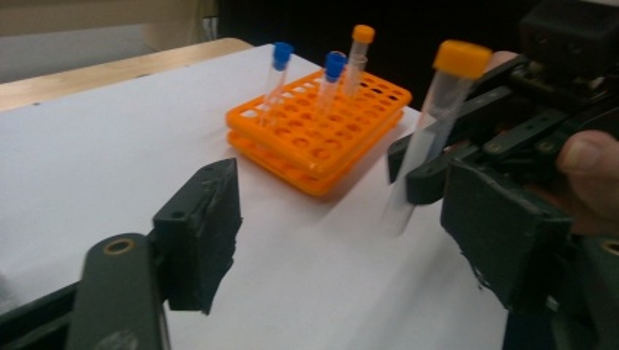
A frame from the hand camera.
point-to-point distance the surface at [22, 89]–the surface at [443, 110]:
49.5cm.
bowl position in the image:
Not in view.
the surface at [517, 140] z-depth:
15.8cm.
